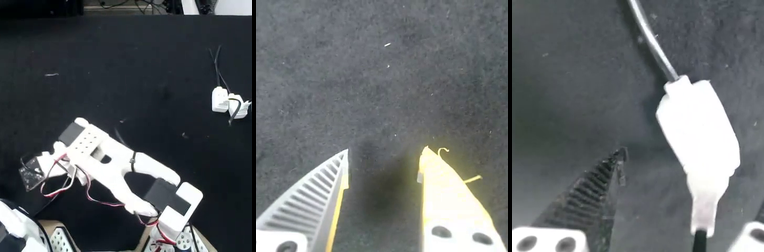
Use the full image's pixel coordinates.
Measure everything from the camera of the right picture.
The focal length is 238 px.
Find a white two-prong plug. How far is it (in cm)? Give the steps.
Pixel: (698, 126)
Opposite edges: (661, 127), (724, 110)
Size in pixels = √((724 − 661)² + (127 − 110)²) = 65 px
Actual size ≈ 3.5 cm
Distance from the camera = focal length × actual size / size in pixels = 238 × 3.5 / 65 = 12.8 cm
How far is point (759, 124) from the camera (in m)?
0.142
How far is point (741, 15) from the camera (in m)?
0.115
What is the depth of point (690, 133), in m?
0.127
